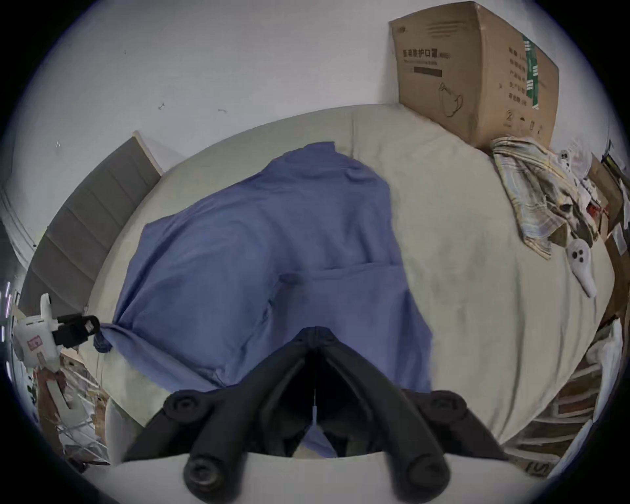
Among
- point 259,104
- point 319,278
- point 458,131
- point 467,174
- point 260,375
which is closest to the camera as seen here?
point 260,375

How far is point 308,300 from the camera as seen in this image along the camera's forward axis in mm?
199

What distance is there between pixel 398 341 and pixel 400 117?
0.737 metres

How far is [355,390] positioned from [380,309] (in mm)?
133

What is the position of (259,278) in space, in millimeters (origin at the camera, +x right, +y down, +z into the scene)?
(-69, 32, 221)

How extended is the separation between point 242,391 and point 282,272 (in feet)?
0.575

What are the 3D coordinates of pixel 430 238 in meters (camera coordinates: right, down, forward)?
(0.156, -0.019, 0.223)

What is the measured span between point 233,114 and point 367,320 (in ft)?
3.554

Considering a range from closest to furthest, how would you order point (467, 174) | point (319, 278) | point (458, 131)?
point (319, 278)
point (467, 174)
point (458, 131)

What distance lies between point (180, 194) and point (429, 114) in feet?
3.231

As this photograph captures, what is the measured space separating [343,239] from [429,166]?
271 mm

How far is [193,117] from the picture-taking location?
69.9cm

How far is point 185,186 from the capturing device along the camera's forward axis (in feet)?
1.784

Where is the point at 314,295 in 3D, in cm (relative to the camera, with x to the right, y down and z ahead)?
(-0.1, 4.7, 20.1)

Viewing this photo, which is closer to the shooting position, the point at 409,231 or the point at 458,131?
the point at 409,231

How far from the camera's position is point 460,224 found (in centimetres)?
22.4

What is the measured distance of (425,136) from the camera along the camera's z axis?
408mm

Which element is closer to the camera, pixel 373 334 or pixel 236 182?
pixel 373 334

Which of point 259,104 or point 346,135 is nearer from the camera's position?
point 346,135

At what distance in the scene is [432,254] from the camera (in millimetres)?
208

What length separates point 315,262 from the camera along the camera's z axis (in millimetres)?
226

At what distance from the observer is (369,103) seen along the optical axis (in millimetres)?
742

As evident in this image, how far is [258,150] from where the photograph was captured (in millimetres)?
545
